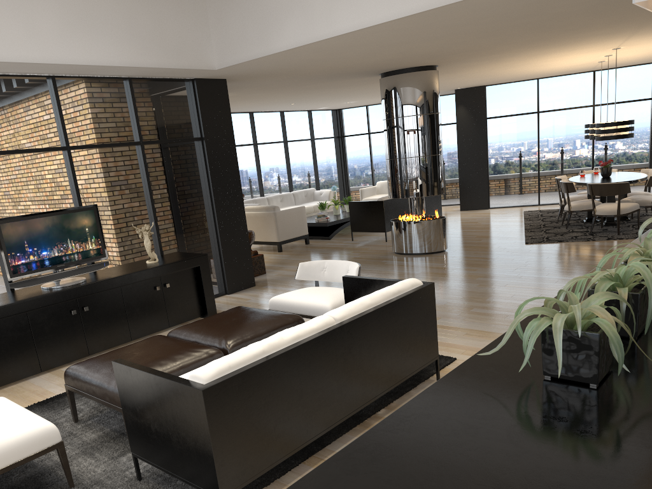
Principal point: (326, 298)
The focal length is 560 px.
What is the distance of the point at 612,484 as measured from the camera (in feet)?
3.44

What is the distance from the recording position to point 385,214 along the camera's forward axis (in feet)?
33.3

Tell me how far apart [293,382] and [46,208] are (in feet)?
13.5

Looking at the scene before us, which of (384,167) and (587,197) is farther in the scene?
(384,167)

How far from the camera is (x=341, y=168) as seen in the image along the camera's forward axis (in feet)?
49.8

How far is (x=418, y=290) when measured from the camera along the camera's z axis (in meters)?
3.81

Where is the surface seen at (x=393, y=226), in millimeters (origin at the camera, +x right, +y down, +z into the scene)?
(1066, -1143, 8919)

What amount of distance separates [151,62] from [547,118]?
30.9ft

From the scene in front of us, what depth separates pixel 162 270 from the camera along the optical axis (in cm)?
594

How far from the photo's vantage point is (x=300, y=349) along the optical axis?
2983mm

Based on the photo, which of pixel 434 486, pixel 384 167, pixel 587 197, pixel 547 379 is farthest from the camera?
pixel 384 167

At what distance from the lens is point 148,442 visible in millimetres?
3017

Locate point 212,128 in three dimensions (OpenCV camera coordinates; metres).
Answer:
(-1.43, -2.14, 7.08)

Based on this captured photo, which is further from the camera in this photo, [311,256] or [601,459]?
[311,256]

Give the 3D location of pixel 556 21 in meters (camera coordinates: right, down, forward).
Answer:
(2.34, -2.81, 5.70)

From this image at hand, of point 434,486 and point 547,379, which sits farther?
point 547,379

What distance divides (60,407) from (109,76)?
3673 millimetres

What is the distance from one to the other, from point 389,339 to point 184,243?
418 centimetres

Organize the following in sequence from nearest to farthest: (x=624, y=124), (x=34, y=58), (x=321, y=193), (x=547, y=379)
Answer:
1. (x=547, y=379)
2. (x=34, y=58)
3. (x=624, y=124)
4. (x=321, y=193)

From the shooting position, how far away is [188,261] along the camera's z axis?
618 cm

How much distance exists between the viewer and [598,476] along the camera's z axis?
1.08 metres

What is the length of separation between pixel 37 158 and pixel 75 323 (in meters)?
1.74

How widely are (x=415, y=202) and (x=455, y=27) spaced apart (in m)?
3.45
